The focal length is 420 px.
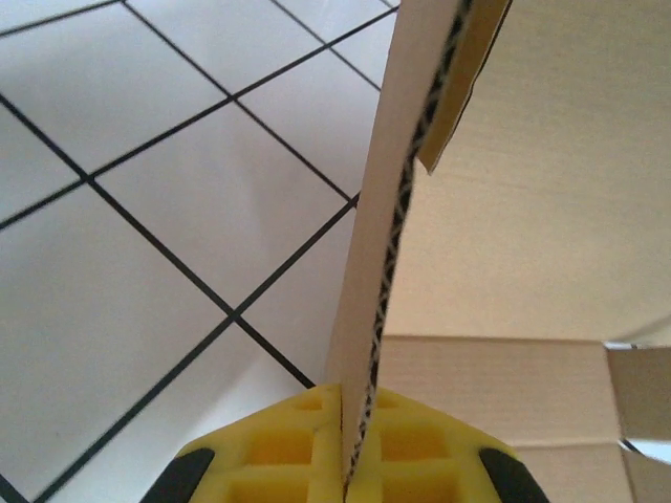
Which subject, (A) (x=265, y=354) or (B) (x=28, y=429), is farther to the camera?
(A) (x=265, y=354)

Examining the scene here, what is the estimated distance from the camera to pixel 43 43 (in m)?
0.230

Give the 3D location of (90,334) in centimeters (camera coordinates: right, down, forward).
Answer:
(-10.2, 3.4, 17.3)

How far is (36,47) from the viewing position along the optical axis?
8.97 inches

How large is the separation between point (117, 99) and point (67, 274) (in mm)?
108

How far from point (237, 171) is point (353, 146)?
3.21 inches

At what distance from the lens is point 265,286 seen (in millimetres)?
208

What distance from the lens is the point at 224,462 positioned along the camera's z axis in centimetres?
6.1

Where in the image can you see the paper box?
[369,272]

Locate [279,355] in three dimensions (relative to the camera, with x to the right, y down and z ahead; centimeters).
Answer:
(-2.5, 4.8, 19.5)

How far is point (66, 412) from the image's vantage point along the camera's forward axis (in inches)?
6.23

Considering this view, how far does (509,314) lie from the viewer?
0.708 ft

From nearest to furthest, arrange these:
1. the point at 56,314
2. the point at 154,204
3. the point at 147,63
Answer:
the point at 56,314 < the point at 154,204 < the point at 147,63

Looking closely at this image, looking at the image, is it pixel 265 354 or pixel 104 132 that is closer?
pixel 265 354

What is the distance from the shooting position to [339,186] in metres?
0.253

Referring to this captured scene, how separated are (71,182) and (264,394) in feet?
0.452

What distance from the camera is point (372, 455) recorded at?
62mm

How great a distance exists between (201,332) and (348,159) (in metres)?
0.142
